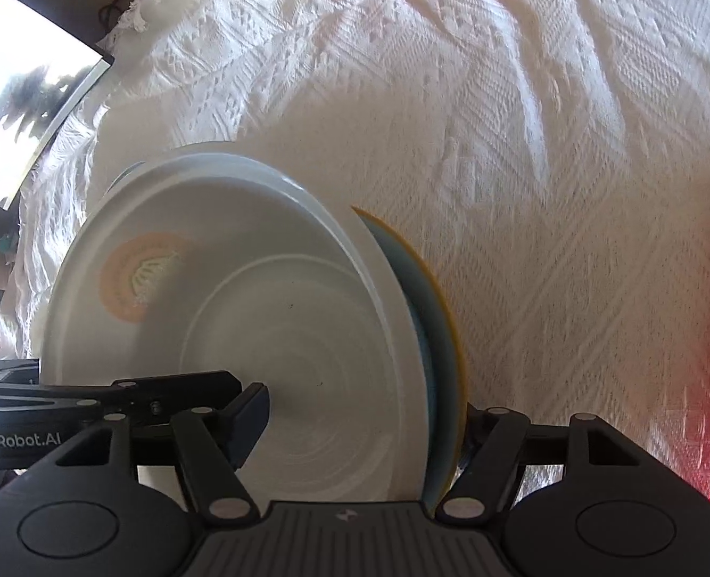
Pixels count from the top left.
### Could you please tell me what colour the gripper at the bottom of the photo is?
Black

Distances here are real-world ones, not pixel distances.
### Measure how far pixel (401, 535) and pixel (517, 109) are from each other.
Approximately 195mm.

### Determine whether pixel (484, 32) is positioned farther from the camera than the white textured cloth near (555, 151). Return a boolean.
True

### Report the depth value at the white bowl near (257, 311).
Approximately 137mm.

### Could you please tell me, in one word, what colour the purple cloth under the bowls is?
White

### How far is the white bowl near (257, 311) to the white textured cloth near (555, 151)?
Approximately 151mm.

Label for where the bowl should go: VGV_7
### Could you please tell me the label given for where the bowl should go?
The label for where the bowl should go is VGV_7.

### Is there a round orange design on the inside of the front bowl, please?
Yes, there is a round orange design inside the front bowl.

